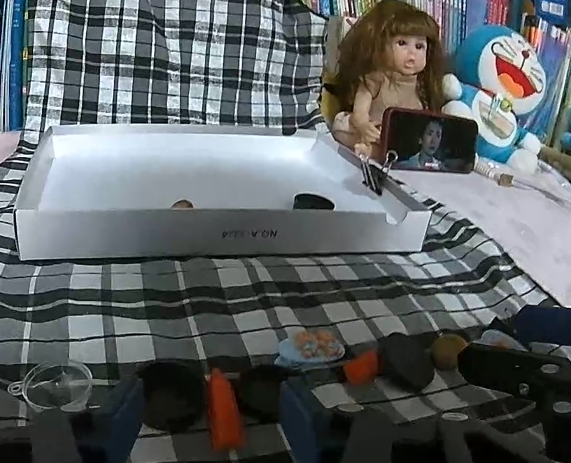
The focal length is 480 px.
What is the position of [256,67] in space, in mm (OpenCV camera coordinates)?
(-34, -222, 617)

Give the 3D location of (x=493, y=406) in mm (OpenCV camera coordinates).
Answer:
(115, 90, 227)

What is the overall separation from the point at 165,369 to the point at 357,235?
191 millimetres

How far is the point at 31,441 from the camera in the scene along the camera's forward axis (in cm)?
7.2

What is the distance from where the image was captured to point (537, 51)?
79.1 cm

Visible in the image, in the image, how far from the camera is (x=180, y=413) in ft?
0.608

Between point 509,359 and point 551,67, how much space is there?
34.12 inches

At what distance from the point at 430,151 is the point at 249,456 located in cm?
53.7

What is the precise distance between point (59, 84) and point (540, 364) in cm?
54.8

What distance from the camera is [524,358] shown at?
7.11 inches

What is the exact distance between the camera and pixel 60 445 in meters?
0.072

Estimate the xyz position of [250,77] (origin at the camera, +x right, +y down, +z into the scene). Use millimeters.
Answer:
(-42, -208, 616)

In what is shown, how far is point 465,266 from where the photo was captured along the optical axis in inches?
14.67

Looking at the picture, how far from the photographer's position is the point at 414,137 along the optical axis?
61.0cm

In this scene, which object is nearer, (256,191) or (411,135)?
(256,191)

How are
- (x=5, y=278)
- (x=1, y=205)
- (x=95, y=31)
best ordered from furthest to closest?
(x=95, y=31) → (x=1, y=205) → (x=5, y=278)

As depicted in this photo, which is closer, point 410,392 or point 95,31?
point 410,392

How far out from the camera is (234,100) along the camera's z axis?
1.999 feet

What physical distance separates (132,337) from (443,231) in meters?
0.307

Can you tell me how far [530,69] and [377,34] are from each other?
29.8 centimetres

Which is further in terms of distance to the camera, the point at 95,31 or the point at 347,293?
the point at 95,31

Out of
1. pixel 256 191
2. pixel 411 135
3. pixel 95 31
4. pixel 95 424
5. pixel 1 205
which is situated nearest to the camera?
pixel 95 424

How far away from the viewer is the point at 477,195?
1.861 feet
